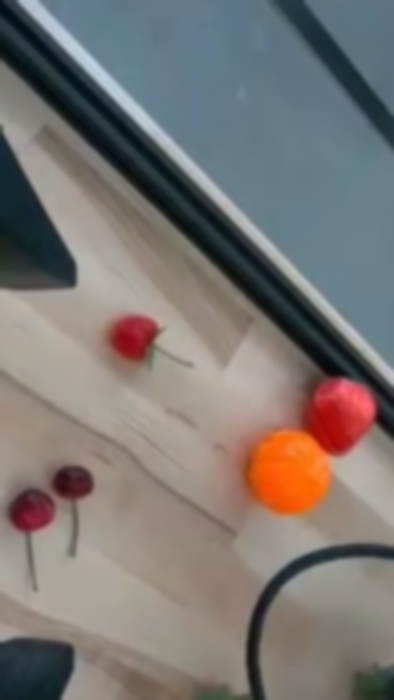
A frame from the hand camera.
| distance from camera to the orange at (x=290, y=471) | 41 cm. |
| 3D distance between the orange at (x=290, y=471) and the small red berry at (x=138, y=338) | 12 cm. |
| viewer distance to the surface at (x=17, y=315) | 36 cm. |
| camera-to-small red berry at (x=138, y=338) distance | 38 cm. |
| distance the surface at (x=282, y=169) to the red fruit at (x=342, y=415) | 125 cm. |
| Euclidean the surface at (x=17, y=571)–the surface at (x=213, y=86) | 135 cm. |
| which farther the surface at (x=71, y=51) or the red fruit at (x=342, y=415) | The red fruit at (x=342, y=415). |
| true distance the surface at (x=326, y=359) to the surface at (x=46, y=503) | 21 cm. |
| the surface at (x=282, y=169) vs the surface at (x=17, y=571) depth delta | 125 cm. |
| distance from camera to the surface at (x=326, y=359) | 46 cm. |
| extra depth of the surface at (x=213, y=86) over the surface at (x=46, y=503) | 116 cm. |
